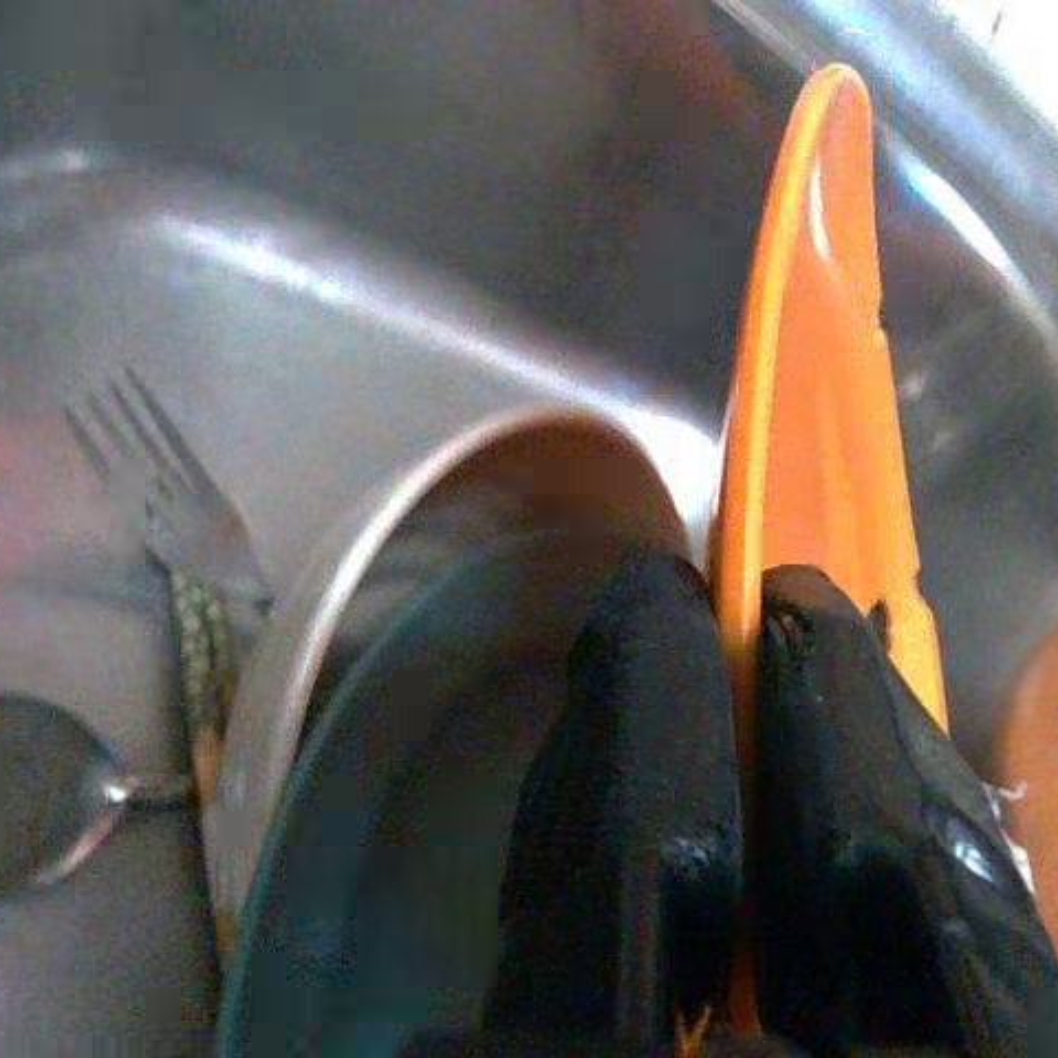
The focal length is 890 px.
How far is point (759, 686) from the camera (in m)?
0.079
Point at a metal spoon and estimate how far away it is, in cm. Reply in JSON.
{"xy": [34, 792], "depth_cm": 17.1}
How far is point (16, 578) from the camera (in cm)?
18.9
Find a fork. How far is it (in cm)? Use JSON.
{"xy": [126, 435], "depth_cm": 21.6}
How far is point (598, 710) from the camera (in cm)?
6.8
